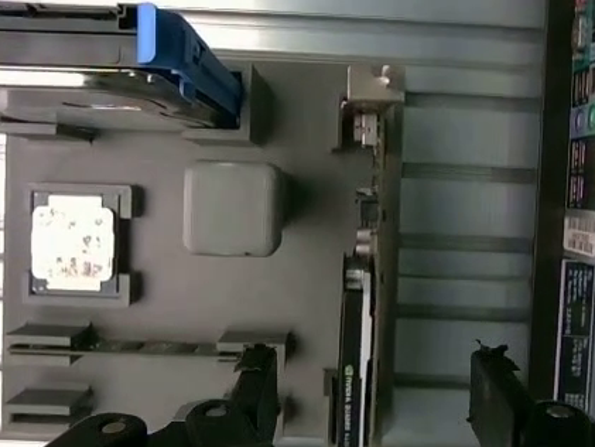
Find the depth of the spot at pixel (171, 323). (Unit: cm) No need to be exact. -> 32
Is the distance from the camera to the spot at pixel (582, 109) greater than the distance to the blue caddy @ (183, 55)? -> yes
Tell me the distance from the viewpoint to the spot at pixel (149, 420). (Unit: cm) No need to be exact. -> 32
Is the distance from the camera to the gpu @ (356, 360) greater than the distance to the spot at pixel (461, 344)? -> no
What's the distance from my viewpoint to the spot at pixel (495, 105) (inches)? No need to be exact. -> 12
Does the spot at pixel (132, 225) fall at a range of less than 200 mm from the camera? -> no
